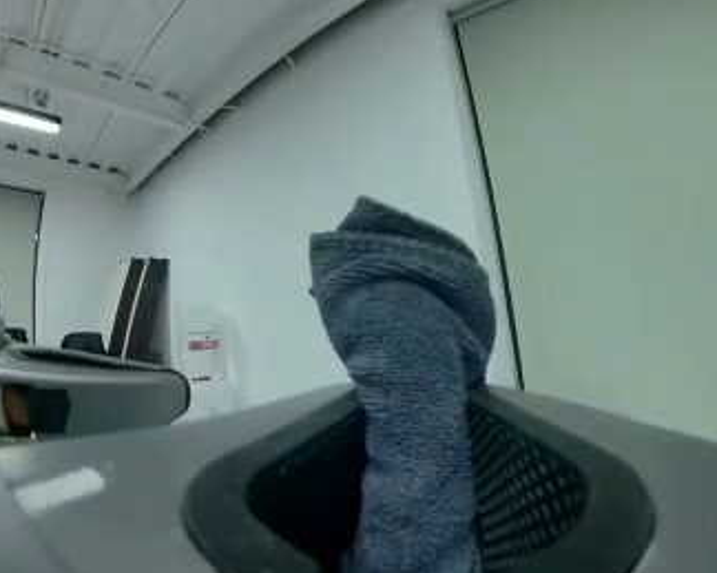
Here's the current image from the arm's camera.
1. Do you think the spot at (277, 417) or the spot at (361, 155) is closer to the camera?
the spot at (277, 417)
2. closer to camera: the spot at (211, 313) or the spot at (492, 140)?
the spot at (492, 140)
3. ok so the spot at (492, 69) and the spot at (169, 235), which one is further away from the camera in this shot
the spot at (169, 235)
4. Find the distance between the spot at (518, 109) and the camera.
101.5cm
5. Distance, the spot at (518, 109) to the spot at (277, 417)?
130.3cm
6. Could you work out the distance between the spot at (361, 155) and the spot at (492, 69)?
66.4cm
